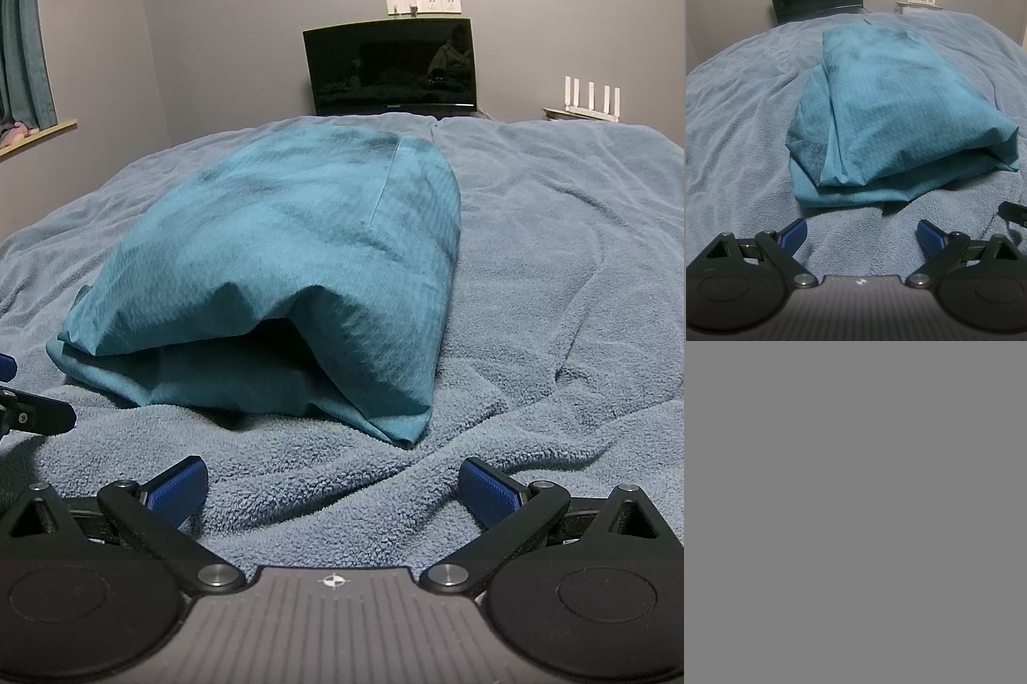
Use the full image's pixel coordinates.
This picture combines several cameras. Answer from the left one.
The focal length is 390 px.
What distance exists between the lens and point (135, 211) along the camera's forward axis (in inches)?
24.79

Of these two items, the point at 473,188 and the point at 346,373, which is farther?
the point at 473,188

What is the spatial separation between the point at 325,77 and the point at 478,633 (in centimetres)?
229.6

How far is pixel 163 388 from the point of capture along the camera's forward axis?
0.726ft

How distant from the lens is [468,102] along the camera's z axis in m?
1.644

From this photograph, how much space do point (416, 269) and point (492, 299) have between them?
0.121m

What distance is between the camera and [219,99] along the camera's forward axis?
210.9cm

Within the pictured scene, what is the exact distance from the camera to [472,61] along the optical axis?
149.6cm

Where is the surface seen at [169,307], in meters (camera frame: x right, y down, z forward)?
(-0.089, -0.018, 0.190)

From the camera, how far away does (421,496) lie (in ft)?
0.484

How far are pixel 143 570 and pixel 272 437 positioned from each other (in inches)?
5.20

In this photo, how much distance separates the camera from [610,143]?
644mm

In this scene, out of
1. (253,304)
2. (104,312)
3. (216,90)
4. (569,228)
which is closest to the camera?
(253,304)

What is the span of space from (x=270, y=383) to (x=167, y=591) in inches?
6.05

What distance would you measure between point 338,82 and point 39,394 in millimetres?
2113

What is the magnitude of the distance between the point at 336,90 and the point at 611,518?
2258 mm

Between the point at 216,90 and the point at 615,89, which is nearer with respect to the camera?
the point at 615,89

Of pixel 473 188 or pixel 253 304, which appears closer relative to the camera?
pixel 253 304

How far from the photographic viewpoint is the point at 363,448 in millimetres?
174

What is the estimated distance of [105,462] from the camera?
18.3 centimetres

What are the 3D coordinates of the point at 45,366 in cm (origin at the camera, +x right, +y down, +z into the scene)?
(-28.3, 1.9, 29.7)

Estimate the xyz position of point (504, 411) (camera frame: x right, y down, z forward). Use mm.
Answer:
(93, 39, 210)

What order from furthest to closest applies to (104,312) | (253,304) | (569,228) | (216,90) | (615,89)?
(216,90) → (615,89) → (569,228) → (104,312) → (253,304)
